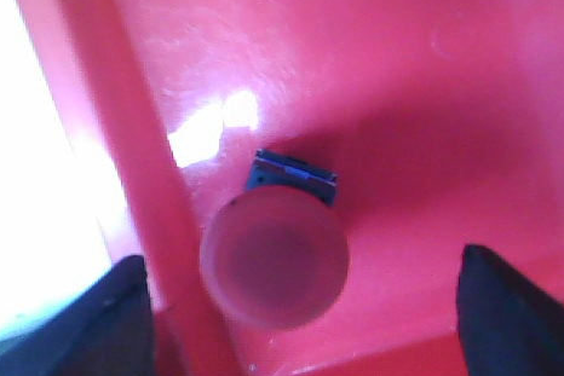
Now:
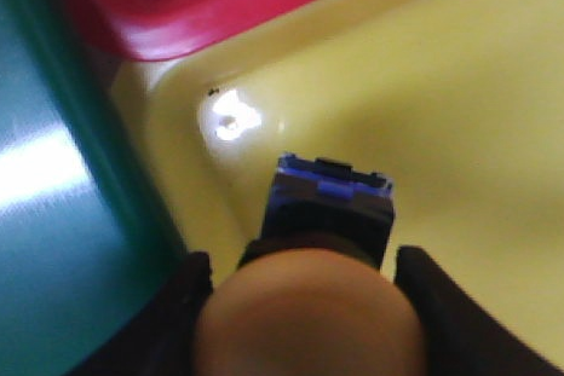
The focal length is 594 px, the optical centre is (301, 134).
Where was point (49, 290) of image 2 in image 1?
out of view
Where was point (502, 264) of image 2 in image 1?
out of view
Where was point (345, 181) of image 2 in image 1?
moved
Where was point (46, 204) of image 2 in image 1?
out of view
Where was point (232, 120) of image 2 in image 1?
out of view
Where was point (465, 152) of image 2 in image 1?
out of view
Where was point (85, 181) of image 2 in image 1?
out of view
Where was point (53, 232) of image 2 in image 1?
out of view
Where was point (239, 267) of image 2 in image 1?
on the gripper
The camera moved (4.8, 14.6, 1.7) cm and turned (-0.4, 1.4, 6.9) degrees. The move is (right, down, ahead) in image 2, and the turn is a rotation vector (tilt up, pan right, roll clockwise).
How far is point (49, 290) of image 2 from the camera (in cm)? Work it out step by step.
Match in image 1: out of view, so can't triangulate
Estimated depth ≈ 16.0 cm
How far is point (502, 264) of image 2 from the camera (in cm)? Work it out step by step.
Match in image 1: out of view, so can't triangulate
Estimated depth ≈ 23.5 cm
